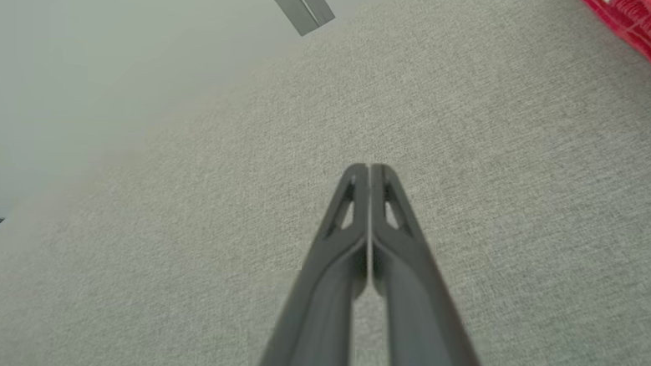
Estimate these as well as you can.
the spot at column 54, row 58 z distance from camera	31 inches
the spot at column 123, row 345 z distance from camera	11 inches
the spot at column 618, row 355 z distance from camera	5 inches
